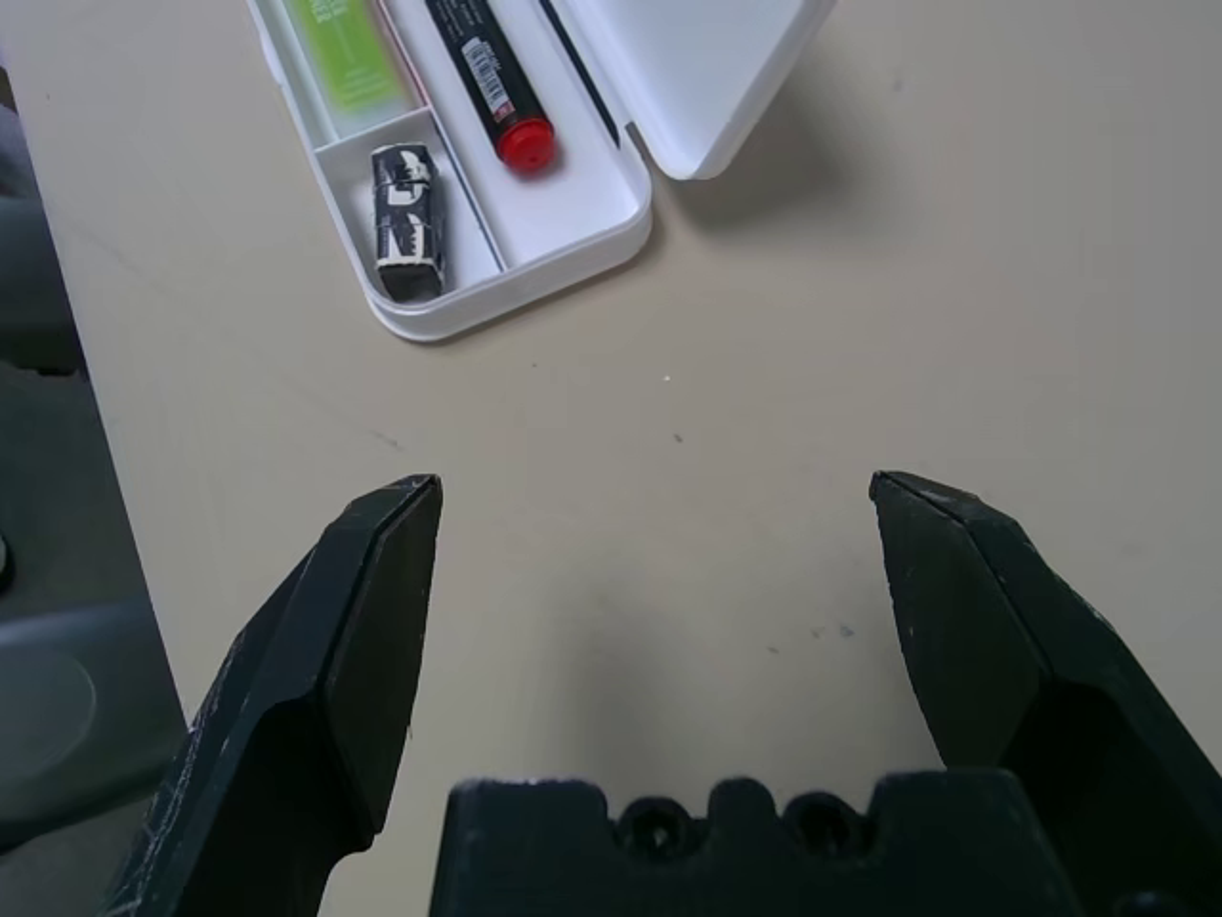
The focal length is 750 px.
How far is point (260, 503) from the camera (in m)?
0.200
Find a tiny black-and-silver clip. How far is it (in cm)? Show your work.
Location: (405, 222)
Endpoints: (403, 143), (412, 298)
Apparent size = sqrt((412 - 403)^2 + (298 - 143)^2) = 155 px
Physical size ≈ 4.6 cm
Depth = focal length * physical size / apparent size = 750 * 4.6 / 155 = 22.3 cm
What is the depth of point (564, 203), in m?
0.220
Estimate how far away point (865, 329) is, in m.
0.216
